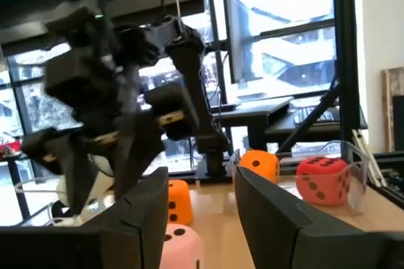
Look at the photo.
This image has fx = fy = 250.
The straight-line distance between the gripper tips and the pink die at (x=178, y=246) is 24 cm.
